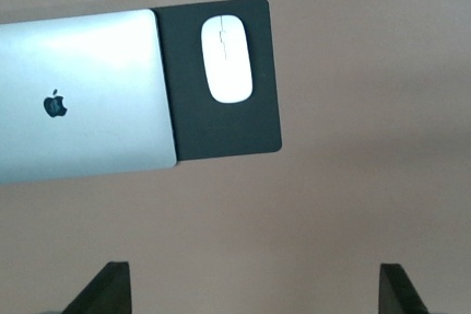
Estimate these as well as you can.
Is the white mouse at (225,48) less than 70 centimeters away from the gripper tips or not? Answer yes or no.
Yes
